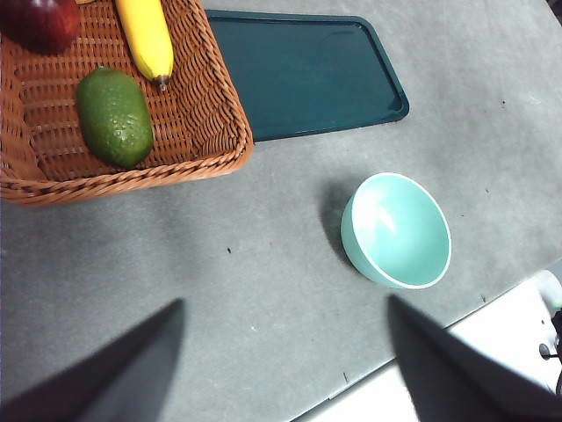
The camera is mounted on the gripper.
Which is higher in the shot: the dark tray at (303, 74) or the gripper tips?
the dark tray at (303, 74)
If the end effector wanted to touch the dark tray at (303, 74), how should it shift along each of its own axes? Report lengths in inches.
0.7 to the right, 2.3 up, 16.0 forward
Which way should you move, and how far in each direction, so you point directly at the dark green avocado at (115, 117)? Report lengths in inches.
5.1 to the left, 1.3 up
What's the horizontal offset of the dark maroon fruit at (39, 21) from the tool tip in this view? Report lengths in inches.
7.5 to the left
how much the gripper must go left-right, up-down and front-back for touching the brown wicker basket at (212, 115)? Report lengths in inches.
2.7 to the left, 1.0 up, 10.4 forward
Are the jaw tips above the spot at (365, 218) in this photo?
no
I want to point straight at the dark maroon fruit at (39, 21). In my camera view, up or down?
up
